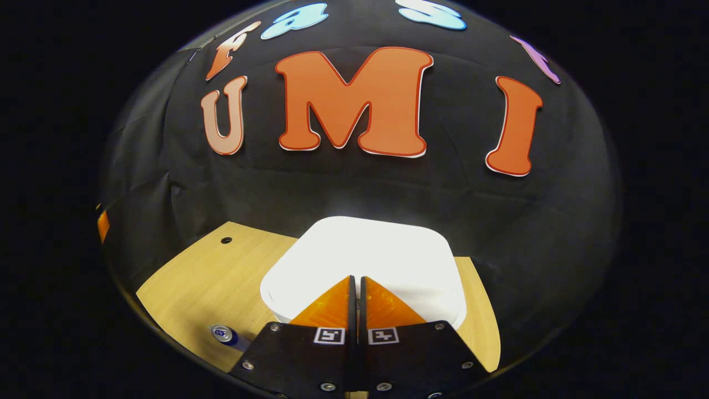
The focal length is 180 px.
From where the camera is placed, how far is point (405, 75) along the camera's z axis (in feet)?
0.85

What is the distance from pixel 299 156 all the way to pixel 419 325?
453mm

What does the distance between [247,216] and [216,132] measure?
39.4 cm

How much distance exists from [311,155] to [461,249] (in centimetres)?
52.9

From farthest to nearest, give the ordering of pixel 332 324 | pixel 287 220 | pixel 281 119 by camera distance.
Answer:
pixel 287 220, pixel 281 119, pixel 332 324

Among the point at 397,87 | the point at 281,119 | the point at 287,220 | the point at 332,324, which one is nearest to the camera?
the point at 332,324

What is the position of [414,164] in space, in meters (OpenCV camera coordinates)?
(0.130, -0.099, 0.366)

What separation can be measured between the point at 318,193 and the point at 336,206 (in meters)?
0.06

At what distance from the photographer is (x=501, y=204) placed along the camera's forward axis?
1.131 ft

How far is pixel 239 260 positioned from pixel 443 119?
73.3 centimetres

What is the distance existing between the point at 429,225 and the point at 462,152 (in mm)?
232

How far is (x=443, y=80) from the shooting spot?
245 millimetres

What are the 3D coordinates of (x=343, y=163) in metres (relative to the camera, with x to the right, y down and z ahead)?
(-0.028, -0.110, 0.408)

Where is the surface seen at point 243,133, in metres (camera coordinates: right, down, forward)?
(-0.341, -0.245, 0.419)

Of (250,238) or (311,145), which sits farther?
(250,238)

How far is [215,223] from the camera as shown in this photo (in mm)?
638

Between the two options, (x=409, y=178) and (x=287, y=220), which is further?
(x=287, y=220)

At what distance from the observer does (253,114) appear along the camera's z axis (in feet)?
1.25

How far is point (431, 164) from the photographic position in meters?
0.35

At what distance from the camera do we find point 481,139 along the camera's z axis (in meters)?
0.29

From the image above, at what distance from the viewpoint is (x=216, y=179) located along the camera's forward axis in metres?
0.55

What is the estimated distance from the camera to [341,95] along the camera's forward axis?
315 millimetres
